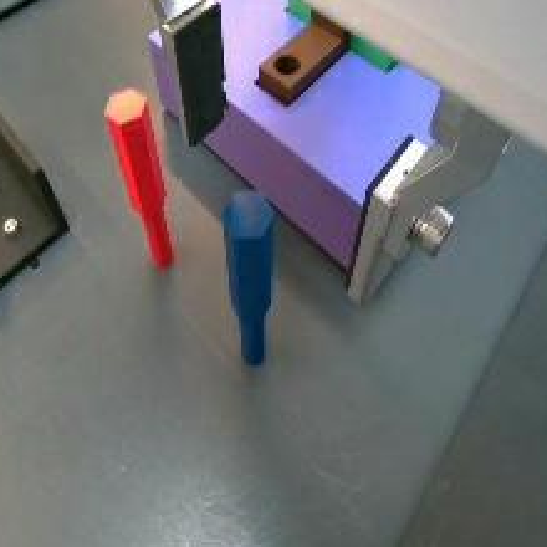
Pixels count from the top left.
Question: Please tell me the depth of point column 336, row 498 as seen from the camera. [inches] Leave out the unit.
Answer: 8.4

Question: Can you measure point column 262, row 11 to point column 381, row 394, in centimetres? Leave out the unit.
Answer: 25.3

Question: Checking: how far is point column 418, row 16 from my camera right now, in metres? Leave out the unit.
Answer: 0.068

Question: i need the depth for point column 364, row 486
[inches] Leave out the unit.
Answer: 8.6

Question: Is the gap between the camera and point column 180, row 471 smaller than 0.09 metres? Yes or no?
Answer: No.

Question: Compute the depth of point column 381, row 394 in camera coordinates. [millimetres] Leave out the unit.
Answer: 241

